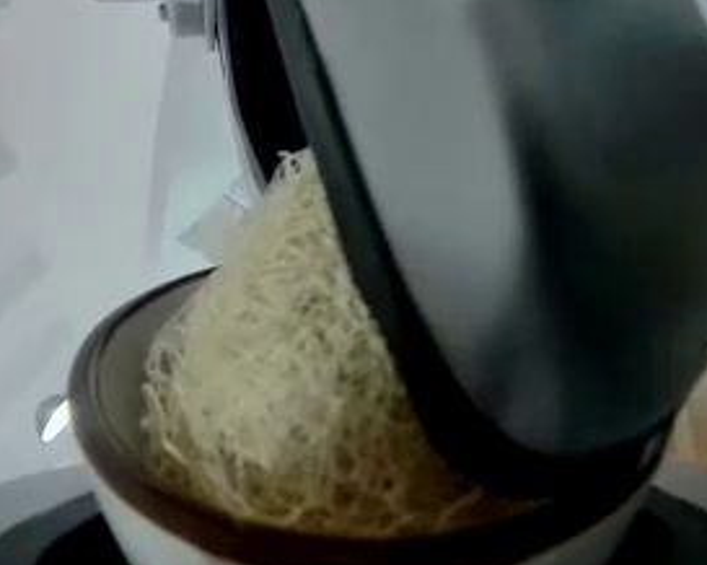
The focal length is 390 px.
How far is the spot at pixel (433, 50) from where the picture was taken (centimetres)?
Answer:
3.7 cm
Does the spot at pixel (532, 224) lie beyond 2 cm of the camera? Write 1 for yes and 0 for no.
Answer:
1
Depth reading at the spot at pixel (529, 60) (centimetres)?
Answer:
3.4 cm
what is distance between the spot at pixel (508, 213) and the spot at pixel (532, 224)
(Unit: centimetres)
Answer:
0.3 cm
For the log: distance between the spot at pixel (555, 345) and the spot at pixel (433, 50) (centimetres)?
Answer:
3.4 cm
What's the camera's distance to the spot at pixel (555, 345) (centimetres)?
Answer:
4.0 cm
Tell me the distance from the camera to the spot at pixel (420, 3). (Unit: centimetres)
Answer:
3.5 cm
